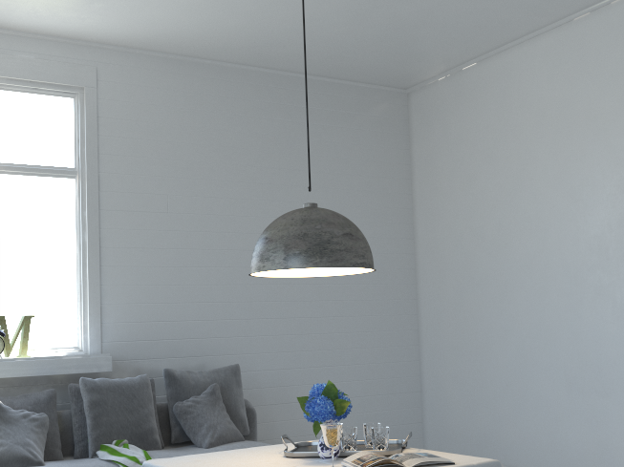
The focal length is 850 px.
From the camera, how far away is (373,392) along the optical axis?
7797 mm

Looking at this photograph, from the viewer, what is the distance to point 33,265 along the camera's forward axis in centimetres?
654

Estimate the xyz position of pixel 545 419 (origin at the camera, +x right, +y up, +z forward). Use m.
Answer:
(1.86, -1.49, 6.61)

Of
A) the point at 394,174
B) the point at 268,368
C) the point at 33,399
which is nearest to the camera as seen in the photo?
the point at 33,399

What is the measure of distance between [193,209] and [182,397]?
5.33 feet

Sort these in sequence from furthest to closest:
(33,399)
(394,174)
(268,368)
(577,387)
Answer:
(394,174), (268,368), (577,387), (33,399)

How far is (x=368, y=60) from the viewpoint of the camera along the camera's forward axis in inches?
294

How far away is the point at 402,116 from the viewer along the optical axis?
8358 millimetres

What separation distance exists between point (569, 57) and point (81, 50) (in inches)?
150

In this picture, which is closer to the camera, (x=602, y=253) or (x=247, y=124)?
(x=602, y=253)

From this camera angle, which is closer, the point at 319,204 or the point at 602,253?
the point at 602,253

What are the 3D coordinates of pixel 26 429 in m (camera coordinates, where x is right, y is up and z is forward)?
(-1.86, -1.28, 5.62)

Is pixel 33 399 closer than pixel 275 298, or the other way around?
pixel 33 399

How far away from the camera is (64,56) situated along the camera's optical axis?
6791 mm

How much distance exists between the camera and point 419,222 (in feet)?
26.8

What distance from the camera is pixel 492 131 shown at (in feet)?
23.9

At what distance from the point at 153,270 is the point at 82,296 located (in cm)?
59

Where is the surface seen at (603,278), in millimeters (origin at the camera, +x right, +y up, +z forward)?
(2160, -331, 6154)

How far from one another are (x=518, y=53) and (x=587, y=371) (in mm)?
2687

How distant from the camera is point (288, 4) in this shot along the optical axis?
20.3ft

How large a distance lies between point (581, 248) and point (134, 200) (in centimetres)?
354

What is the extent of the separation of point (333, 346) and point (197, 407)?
176 centimetres

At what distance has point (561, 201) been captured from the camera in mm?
6554
